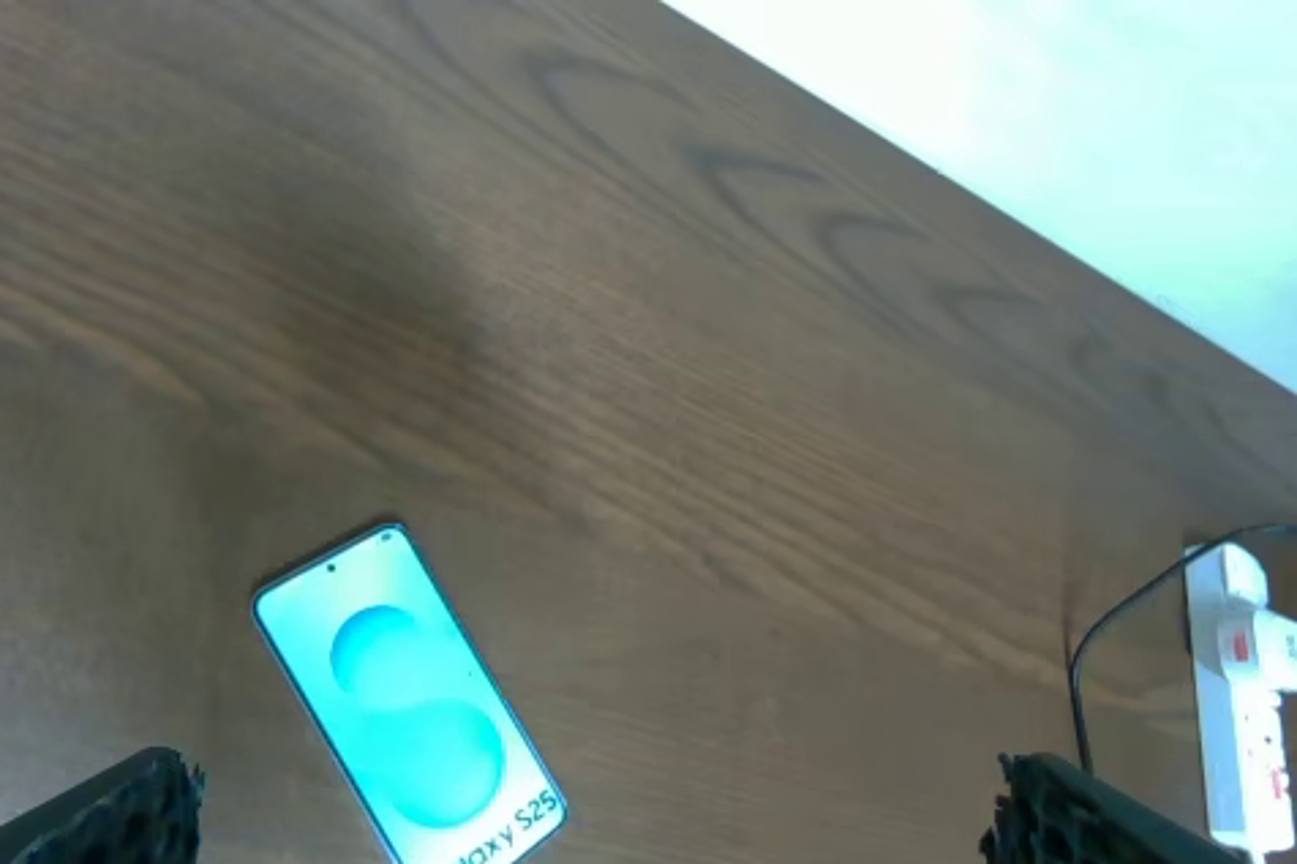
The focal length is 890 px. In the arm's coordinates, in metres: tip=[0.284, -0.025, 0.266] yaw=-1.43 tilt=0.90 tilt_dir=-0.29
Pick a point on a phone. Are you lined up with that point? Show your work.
Phone: at (445, 772)
Going straight down, the gripper lands at: (242, 798)
Offset right in the image ~ 0.074 m
Offset up in the image ~ 0.012 m
Image right, in the arm's axes = (cos(yaw), sin(yaw)) = (cos(-1.43), sin(-1.43)) = (0.140, -0.990)
Image up, in the arm's axes = (-sin(yaw), cos(yaw)) = (0.990, 0.140)
Move = offset right * image right + offset up * image up = 0.074 * (0.140, -0.990) + 0.012 * (0.990, 0.140) = (0.022, -0.072) m
Target = tip + move = (0.284, -0.025) + (0.022, -0.072) = (0.306, -0.097) m
Distance to move = sqrt(0.022**2 + (-0.072)**2) = 0.075 m
Lined up (within 0.02 m)? 0.075 >= 0.02, so no
